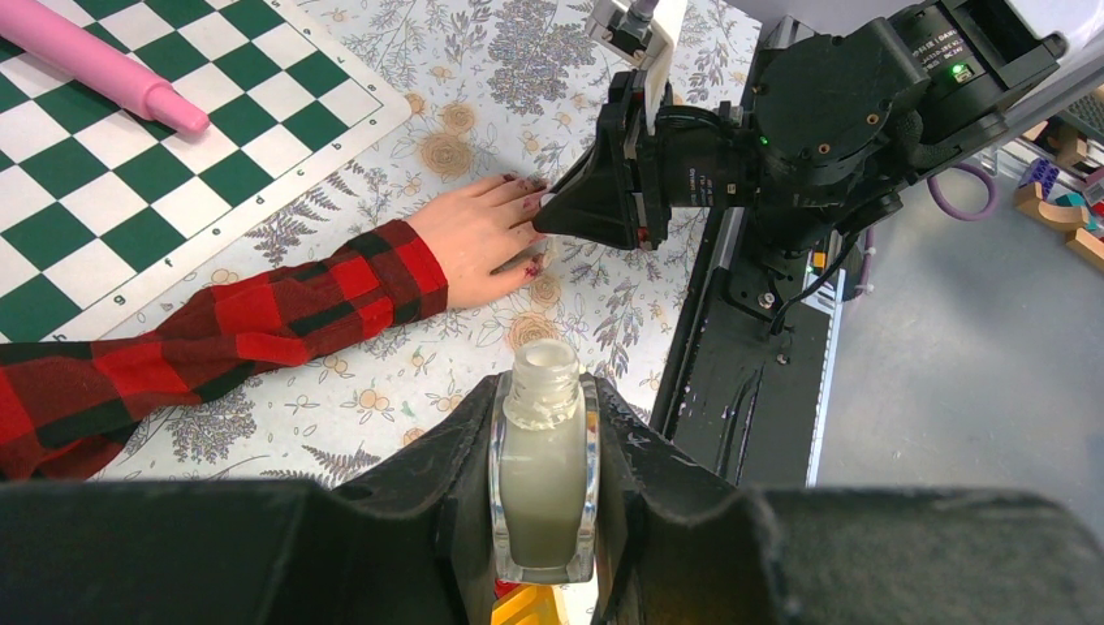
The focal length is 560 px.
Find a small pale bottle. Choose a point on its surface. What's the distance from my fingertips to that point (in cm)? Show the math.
Where the fingertips would meet: pixel (546, 389), depth ≈ 14.9 cm
Small pale bottle: pixel (546, 402), depth ≈ 10.5 cm
Ahead = object depth − fingertip depth = 10.5 − 14.9 = -4.4 cm
Right of the fingertips ≈ 0.1 cm
Down from the fingertips ≈ -0.3 cm
Distance = √(ahead² + right² + down²) = √((-4.4)² + 0.1² + (-0.3)²) = 4.4 cm
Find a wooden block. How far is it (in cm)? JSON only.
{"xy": [1064, 218], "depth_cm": 65.7}
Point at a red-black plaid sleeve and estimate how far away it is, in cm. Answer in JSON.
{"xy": [258, 324], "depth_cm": 33.1}
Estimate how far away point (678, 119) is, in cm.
32.4
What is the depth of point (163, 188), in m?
0.393
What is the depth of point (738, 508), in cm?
3.8
